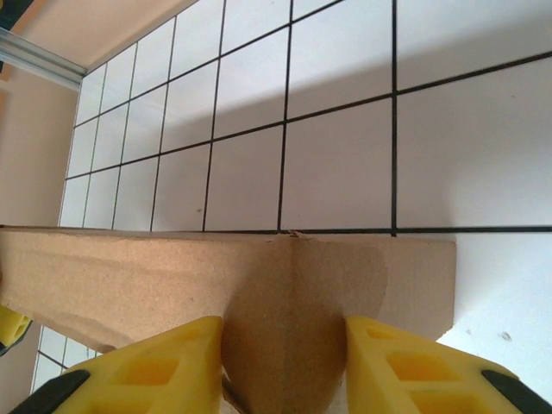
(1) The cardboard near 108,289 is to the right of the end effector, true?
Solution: nope
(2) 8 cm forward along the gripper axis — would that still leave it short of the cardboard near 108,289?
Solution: nope
